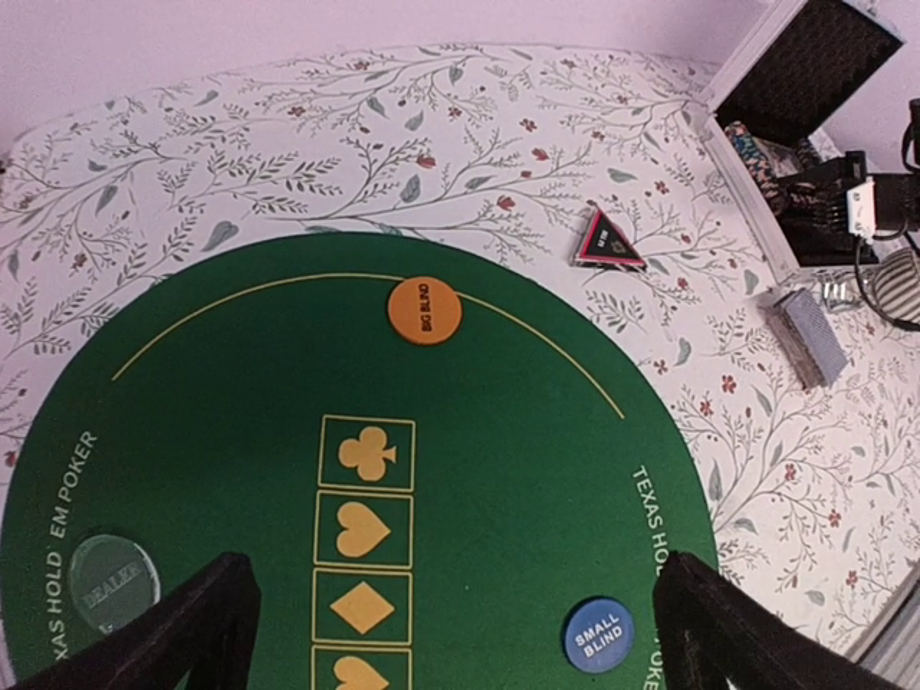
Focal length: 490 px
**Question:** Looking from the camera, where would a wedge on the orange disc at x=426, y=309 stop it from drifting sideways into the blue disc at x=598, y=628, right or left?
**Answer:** Right.

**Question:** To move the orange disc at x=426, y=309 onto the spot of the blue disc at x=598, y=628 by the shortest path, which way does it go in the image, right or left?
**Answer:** Right.

